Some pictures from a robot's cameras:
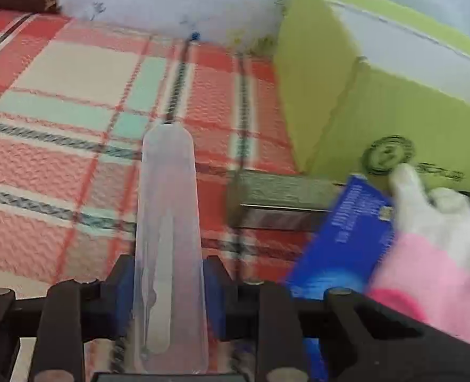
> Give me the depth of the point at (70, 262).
16.7 centimeters.
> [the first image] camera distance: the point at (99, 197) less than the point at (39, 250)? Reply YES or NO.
NO.
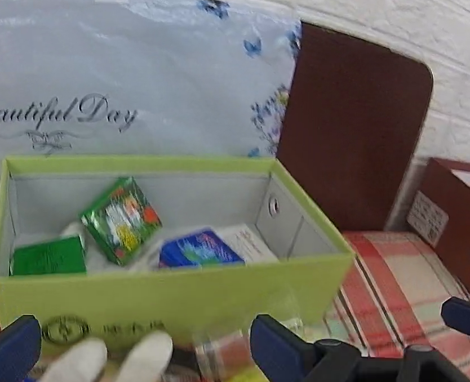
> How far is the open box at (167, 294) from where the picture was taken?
27.5 centimeters.
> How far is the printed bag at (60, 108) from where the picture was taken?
35.4 centimeters.
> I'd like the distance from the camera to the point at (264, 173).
45.3 centimeters.
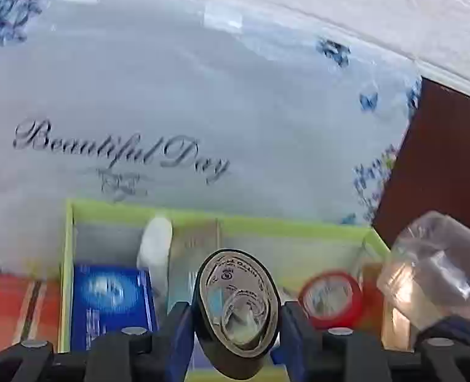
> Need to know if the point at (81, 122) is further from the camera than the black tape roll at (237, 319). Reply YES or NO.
YES.
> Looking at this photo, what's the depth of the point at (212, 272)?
15.0 centimeters.
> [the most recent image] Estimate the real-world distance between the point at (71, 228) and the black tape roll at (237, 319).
20.6 centimeters.
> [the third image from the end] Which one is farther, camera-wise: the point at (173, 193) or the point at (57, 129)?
The point at (57, 129).
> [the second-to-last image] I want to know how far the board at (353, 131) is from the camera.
47.9 centimeters.
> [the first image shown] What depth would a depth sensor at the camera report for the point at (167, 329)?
12.7 centimeters.
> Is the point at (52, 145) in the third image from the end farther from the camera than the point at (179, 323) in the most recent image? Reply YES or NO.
YES.
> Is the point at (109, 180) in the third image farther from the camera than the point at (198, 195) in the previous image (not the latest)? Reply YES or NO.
NO.
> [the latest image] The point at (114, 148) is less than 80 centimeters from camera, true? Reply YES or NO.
YES.
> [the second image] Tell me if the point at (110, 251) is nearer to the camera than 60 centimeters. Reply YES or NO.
YES.
